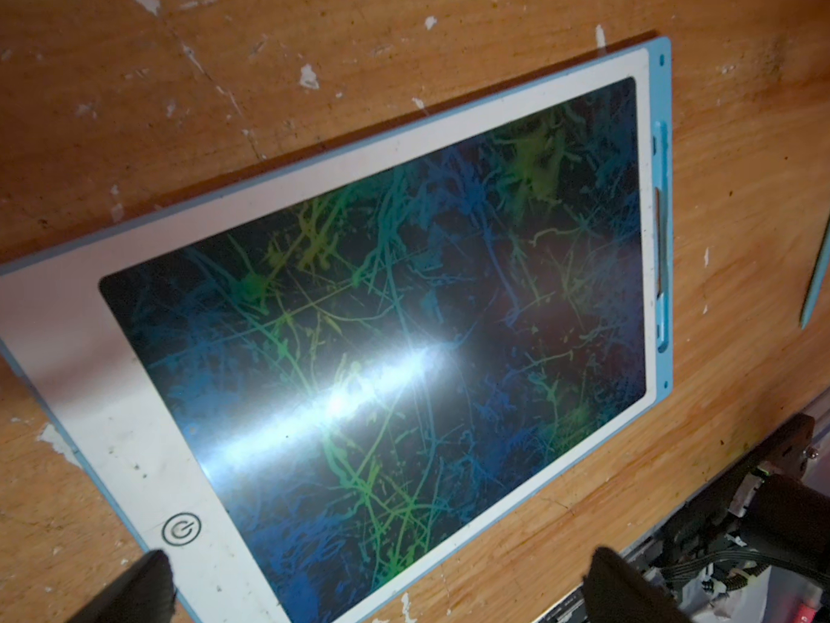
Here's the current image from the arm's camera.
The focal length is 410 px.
1. What's the spacing between the jaw tips and the tablet?
79 millimeters
